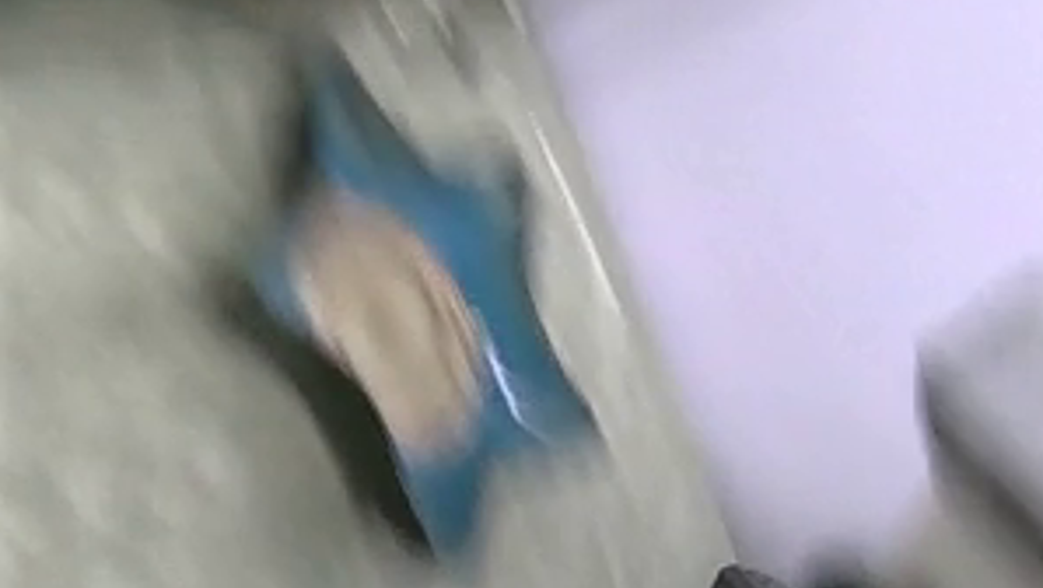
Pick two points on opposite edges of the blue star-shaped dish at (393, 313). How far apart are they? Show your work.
Real span ≈ 17.3 cm
Edge pixels: (302, 125), (523, 457)
Span in pixels = sqrt((523 - 302)^2 + (457 - 125)^2) = 399 px
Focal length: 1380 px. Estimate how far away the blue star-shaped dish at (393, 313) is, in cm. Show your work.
Distance = focal length * real span / span in pixels = 1380 * 17.3 / 399 = 59.8 cm
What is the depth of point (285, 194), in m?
0.575
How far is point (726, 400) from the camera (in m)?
0.816
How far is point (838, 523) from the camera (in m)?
0.791
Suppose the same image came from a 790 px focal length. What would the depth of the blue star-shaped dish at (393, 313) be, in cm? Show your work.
Distance = focal length * real span / span in pixels = 790 * 17.3 / 399 = 34.3 cm
